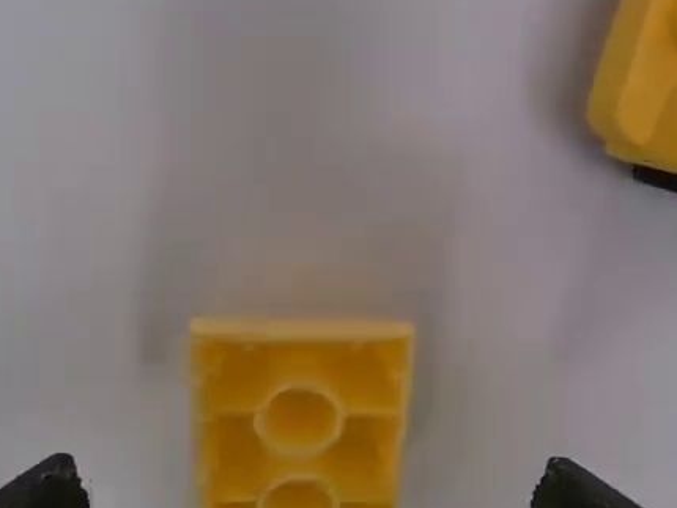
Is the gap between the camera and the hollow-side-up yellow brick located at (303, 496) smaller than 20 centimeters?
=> Yes
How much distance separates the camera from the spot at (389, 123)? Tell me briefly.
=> 10.2 centimeters from the camera.
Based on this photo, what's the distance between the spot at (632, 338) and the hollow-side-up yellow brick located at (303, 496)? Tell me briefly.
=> Approximately 6.8 centimeters.
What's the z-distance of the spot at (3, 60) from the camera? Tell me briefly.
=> 9.3 centimeters or so.
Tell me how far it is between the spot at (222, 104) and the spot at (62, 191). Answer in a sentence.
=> It's about 3.1 centimeters.
